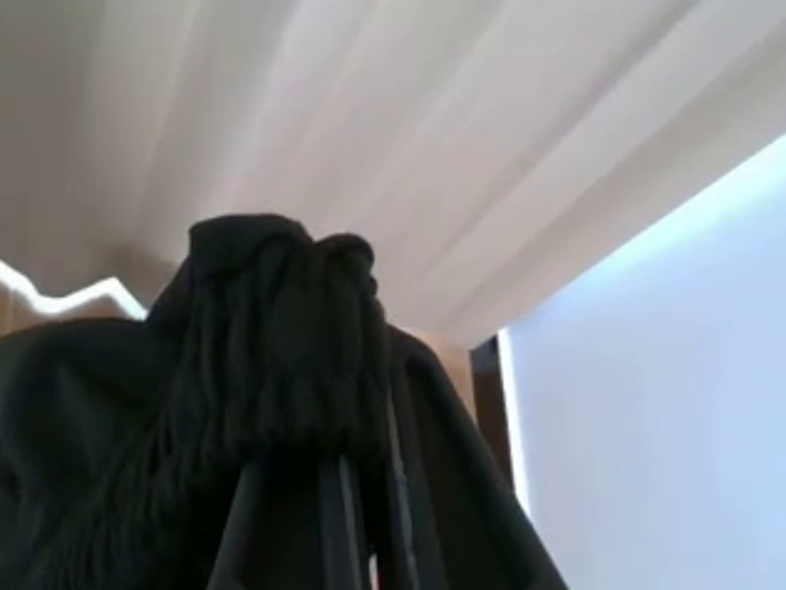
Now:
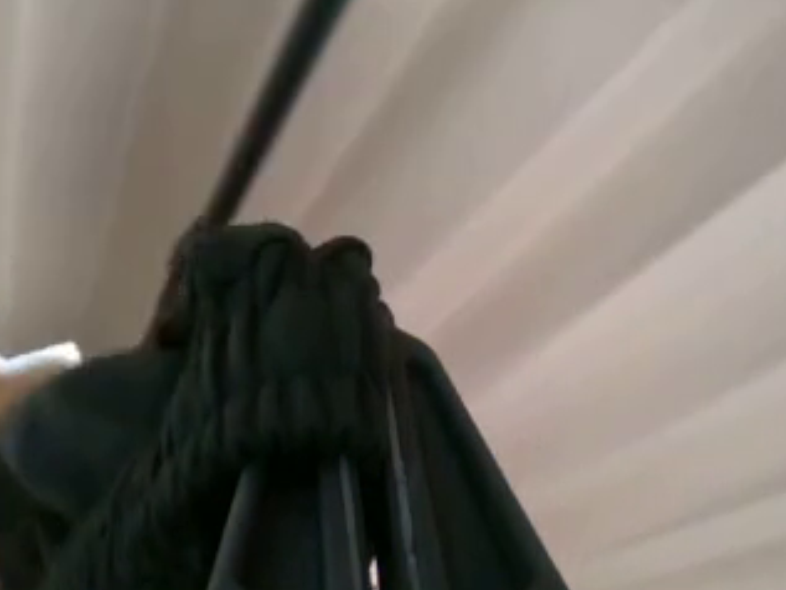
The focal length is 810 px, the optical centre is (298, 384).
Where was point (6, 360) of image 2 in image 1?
out of view
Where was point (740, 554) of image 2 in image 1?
[564, 215]
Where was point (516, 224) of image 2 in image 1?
out of view
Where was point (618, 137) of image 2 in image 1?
out of view
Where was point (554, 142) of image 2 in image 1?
out of view
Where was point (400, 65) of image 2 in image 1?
out of view
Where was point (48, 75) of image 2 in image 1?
out of view
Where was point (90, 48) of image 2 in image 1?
out of view
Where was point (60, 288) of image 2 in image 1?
out of view
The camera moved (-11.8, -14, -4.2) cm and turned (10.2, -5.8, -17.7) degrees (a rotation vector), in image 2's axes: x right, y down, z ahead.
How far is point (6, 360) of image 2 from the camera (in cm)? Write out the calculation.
Match in image 1: out of view, so can't triangulate
Depth ≈ 131.6 cm
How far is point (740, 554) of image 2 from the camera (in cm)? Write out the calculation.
Match in image 1: (564, 215)
Lens distortion: small
With the camera's turn undone = (564, 215) rotated by (-10.2, 5.8, 17.7) degrees = (672, 459)
Disparity in y = 459 − 554 = -95 px
Pixels from centre = 459 − 384 = 75 px
Depth = (focal length × move down − pixels from centre × move ahead) / disparity = (810 × (-14) − 75 × (-4.2)) / (-95) = (-11340 − (-315)) / (-95) = -11025 / (-95) = 116.1 cm
